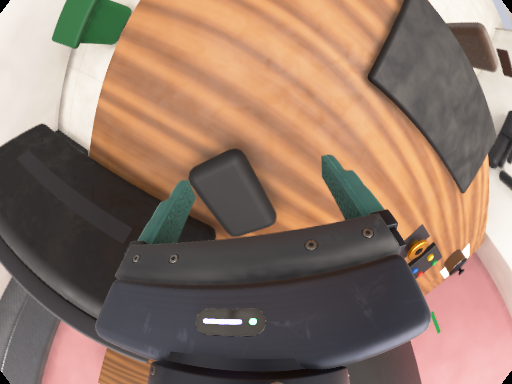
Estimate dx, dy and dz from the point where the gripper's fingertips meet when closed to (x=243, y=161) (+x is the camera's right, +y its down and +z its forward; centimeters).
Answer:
(-1.4, -2.6, 8.1)

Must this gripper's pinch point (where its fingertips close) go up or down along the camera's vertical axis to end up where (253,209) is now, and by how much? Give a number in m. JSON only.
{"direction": "down", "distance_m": 0.037}

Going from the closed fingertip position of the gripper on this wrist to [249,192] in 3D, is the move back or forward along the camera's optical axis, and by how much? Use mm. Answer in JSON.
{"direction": "forward", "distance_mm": 99}

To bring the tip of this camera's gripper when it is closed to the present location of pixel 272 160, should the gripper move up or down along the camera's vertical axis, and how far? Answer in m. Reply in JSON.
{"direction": "up", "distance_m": 0.033}

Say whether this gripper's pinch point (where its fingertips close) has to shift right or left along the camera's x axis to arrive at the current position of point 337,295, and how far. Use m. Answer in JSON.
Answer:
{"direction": "right", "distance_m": 0.023}

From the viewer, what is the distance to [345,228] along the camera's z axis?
6.0 cm

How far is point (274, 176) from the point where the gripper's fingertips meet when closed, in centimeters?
12.8

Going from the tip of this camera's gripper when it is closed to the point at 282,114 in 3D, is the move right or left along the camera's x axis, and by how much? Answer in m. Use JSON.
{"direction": "right", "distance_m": 0.035}

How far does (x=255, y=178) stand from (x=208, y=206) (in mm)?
80

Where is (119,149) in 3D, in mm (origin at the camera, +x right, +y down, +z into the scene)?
(-225, -70, 247)

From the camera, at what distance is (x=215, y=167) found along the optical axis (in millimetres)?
232

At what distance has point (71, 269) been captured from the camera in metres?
0.123

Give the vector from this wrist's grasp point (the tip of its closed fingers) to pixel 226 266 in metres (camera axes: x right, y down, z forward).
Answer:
(-0.008, 0.036, -0.095)

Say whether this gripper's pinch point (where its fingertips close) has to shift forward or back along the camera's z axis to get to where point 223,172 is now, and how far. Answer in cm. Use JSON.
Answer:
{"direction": "forward", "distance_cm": 8.2}

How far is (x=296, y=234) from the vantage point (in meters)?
0.063

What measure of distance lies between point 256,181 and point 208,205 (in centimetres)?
7.8

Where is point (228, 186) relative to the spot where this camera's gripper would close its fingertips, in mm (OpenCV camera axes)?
(-35, 5, 93)

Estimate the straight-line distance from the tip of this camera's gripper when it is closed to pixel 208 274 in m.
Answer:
0.105

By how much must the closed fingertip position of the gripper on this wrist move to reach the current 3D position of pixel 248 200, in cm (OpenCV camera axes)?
(-0.9, 2.4, 10.6)

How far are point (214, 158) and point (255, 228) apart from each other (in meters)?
0.124
